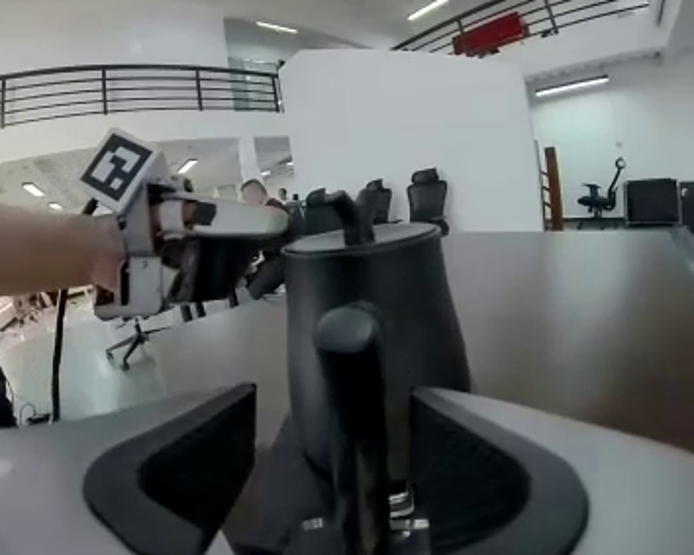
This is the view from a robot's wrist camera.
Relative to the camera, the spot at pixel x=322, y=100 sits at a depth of 3.58 meters.
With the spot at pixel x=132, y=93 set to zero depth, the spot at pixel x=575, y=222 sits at 0.75 meters.
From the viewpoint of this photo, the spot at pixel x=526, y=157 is 2.27 meters away.
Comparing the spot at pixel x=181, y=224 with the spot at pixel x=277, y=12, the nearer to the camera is the spot at pixel x=181, y=224.
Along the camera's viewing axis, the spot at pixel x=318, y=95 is 3.61 meters out.
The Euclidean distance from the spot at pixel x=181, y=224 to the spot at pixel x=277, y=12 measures 6.00 meters.
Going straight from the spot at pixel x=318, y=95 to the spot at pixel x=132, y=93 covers 2.56 meters.
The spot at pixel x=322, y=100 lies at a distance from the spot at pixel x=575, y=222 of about 3.95 meters.
